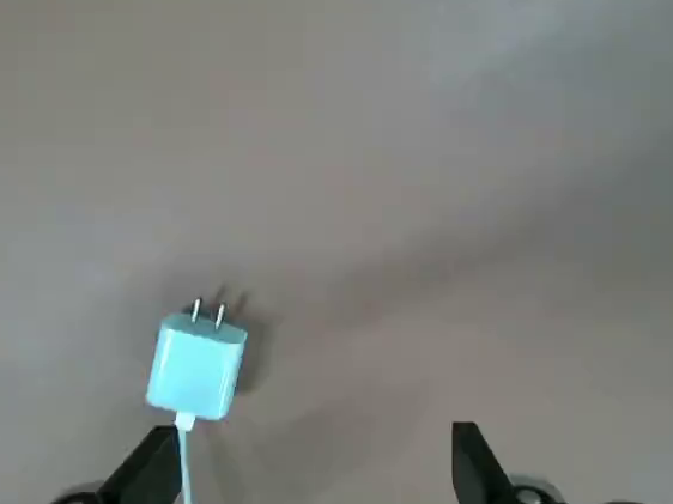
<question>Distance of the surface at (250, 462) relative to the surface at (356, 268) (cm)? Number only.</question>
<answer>13.0</answer>
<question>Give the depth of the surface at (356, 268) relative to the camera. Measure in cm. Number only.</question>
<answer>24.9</answer>
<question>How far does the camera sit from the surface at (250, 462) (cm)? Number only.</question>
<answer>26.6</answer>
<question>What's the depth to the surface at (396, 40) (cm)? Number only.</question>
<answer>23.3</answer>
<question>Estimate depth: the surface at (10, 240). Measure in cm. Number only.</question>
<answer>25.2</answer>
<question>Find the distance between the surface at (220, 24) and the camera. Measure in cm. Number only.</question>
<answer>23.4</answer>
